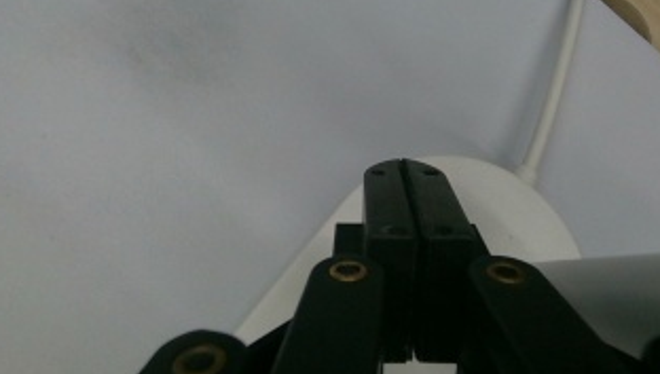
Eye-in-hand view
How far is the surface at (394, 233) to the surface at (447, 79)?
A) 266mm
B) 138mm
B

Does the surface at (637, 26) fall at a range of less than 100mm from the camera?
A) No
B) Yes
A

What depth does the camera see the surface at (646, 87) at?
A) 677mm
B) 208mm
C) 376mm
B

From the camera, how far is the surface at (504, 7)?
A) 415mm
B) 209mm
B

Is the surface at (447, 79) nearer the camera than the surface at (394, 233), or is it the reverse?
A) the surface at (394, 233)
B) the surface at (447, 79)
A

What is the Euclidean distance between the surface at (637, 26) and the surface at (504, 7)?
A) 79mm
B) 121mm
C) 186mm
D) 52mm
A

What distance separates the surface at (284, 174) from the camera?
A) 461mm
B) 181mm
C) 113mm
D) 289mm
B

What's the depth of the surface at (136, 263) in this frame?
A) 169mm
B) 984mm
C) 546mm
D) 303mm
A

